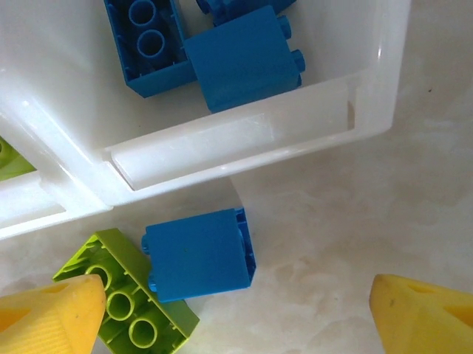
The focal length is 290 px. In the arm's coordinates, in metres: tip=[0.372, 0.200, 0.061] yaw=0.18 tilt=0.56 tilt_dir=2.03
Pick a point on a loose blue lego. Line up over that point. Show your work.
Loose blue lego: at (198, 254)
Spot straight below the gripper: (247, 274)
Error right in the image ≈ -0.020 m
Error up in the image ≈ 0.007 m
Image right, in the arm's axes = (cos(yaw), sin(yaw)) = (cos(0.18), sin(0.18)) = (0.984, 0.179)
Image up, in the arm's axes = (-sin(yaw), cos(yaw)) = (-0.179, 0.984)
Move = error right × image right + error up × image up = -0.020 × (0.984, 0.179) + 0.007 × (-0.179, 0.984) = (-0.021, 0.003) m
New position = tip + move = (0.372, 0.200) + (-0.021, 0.003) = (0.351, 0.203) m
Distance to move = √((-0.021)² + 0.003²) = 0.021 m
Already lined up (within 0.02 m)? 0.021 ≥ 0.02, so no
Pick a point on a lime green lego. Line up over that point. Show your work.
Lime green lego: at (126, 306)
Spot straight below the gripper: (247, 274)
Error right in the image ≈ -0.060 m
Error up in the image ≈ -0.021 m
Image right, in the arm's axes = (cos(yaw), sin(yaw)) = (cos(0.18), sin(0.18)) = (0.984, 0.179)
Image up, in the arm's axes = (-sin(yaw), cos(yaw)) = (-0.179, 0.984)
Move = error right × image right + error up × image up = -0.060 × (0.984, 0.179) + (-0.021) × (-0.179, 0.984) = (-0.055, -0.031) m
New position = tip + move = (0.372, 0.200) + (-0.055, -0.031) = (0.317, 0.169) m
Distance to move = √((-0.055)² + (-0.031)²) = 0.063 m
Already lined up (within 0.02 m)? 0.063 ≥ 0.02, so no
